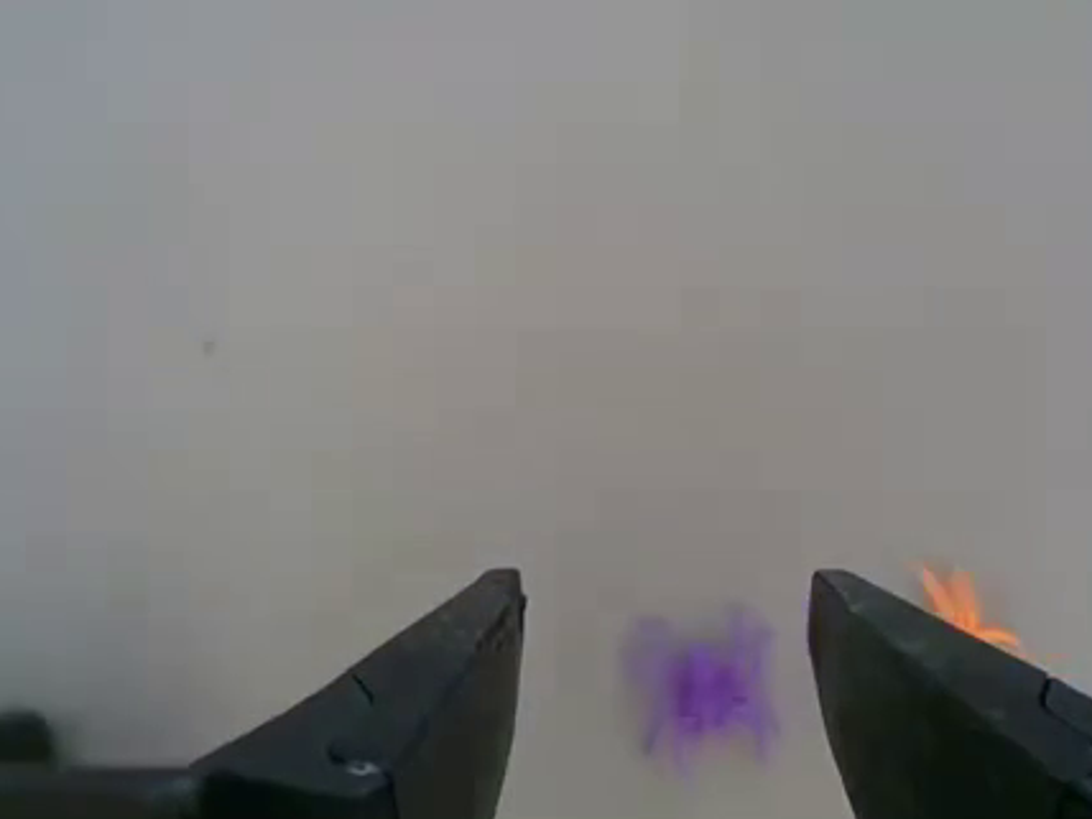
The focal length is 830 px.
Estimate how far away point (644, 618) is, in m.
0.165
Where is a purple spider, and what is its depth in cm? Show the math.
Position in the image: (702, 687)
Edge pixels: (644, 697), (766, 686)
Span in pixels = sqrt((766 - 644)**2 + (697 - 686)**2) = 122 px
True span ~ 2.4 cm
Depth = focal length * true span / span in pixels = 830 * 2.4 / 122 = 16.3 cm
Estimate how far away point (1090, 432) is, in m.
0.163
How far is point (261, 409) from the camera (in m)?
0.167
